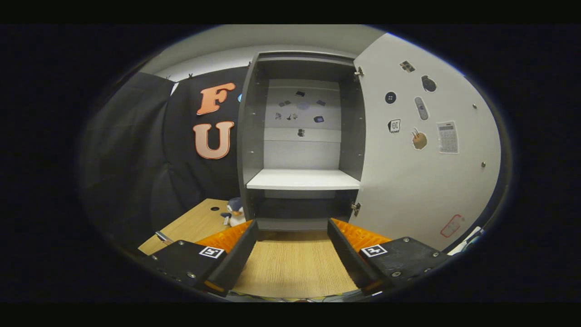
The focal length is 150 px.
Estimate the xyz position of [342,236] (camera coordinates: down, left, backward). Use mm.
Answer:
(63, -41, -98)

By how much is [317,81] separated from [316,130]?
260mm

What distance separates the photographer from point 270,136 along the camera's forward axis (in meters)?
0.58

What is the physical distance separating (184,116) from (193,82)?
1.025ft

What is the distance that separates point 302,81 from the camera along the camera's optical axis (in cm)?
53.1

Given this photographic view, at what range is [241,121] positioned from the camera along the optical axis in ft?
1.04

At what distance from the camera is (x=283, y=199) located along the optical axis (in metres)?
0.63

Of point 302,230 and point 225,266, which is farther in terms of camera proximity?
point 302,230

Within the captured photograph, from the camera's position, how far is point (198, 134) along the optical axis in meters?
0.78

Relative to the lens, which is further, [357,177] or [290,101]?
[290,101]

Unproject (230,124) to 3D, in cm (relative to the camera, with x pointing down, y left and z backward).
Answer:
(-28.3, 35.9, -76.4)

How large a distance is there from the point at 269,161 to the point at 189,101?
2.672 ft

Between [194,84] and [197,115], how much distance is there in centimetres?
31.4

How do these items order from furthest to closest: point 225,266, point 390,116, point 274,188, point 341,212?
point 341,212 → point 274,188 → point 390,116 → point 225,266

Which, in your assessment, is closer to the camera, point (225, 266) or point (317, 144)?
point (225, 266)

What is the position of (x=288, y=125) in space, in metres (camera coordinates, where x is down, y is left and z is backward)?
(-0.196, 0.014, -0.572)

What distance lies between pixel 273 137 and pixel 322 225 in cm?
42.2

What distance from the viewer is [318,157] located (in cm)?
59.7

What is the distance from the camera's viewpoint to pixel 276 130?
576mm

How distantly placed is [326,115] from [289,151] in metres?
0.23

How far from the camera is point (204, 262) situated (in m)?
0.05

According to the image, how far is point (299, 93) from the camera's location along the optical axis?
21.43 inches

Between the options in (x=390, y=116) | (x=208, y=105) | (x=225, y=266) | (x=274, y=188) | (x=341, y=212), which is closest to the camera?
(x=225, y=266)
